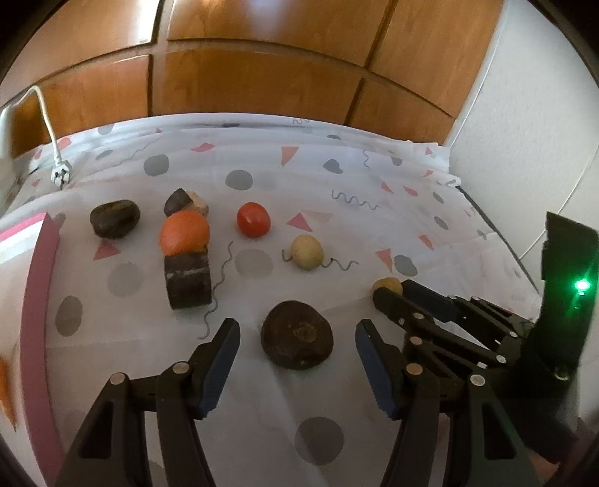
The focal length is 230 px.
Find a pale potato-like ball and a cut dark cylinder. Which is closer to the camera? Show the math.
Pale potato-like ball: at (306, 249), depth ≈ 17.8 cm
Cut dark cylinder: at (186, 271), depth ≈ 12.0 cm
Comparison: 12.0 < 17.8
Closer: cut dark cylinder
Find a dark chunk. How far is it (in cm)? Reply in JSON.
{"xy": [296, 335], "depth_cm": 12.6}
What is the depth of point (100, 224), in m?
0.131
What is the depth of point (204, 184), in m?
0.222
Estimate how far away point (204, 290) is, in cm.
12.5
